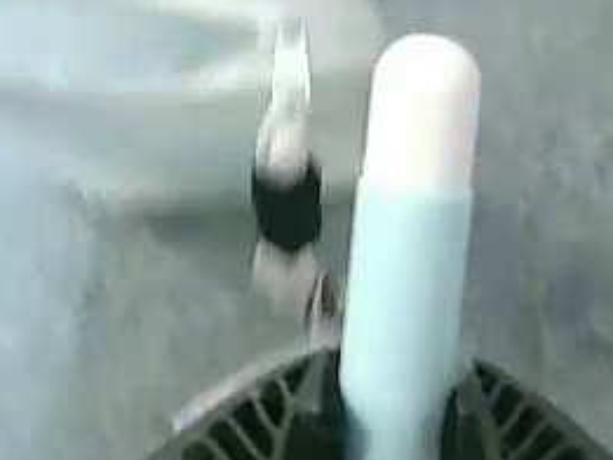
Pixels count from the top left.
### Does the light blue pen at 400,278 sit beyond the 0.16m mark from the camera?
No.

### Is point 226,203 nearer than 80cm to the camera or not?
Yes.

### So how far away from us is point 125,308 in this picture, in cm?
45.3cm.

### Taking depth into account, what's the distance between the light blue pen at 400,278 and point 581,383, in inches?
11.4in.

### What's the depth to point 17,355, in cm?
44.6cm.

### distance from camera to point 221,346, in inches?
17.1in.

